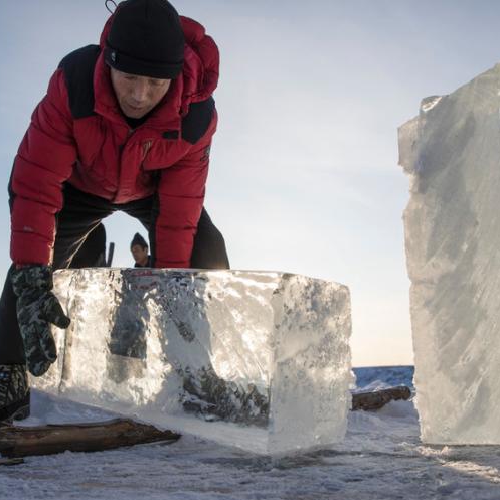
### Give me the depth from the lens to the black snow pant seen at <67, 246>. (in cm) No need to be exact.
Around 208 cm.

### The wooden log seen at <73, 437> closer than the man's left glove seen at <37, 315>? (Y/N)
Y.

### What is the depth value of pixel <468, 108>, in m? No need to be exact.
Around 1.45 m.

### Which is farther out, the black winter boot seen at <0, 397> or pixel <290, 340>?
The black winter boot seen at <0, 397>.

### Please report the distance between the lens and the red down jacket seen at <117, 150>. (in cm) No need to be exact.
Around 174 cm.

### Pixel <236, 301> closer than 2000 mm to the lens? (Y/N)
Y.

